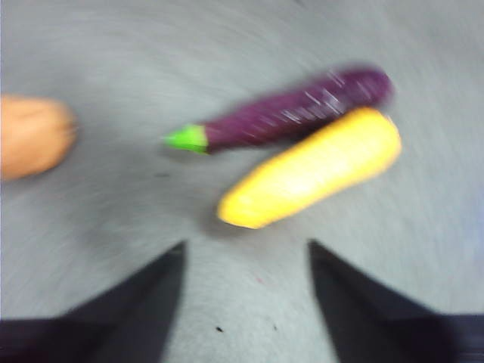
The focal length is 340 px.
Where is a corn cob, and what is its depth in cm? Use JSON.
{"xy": [314, 171], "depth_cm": 23.7}
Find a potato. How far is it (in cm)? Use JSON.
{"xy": [30, 135], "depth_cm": 24.4}
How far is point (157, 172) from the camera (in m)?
0.28
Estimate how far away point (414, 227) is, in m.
0.26
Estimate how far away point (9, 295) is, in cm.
26.1
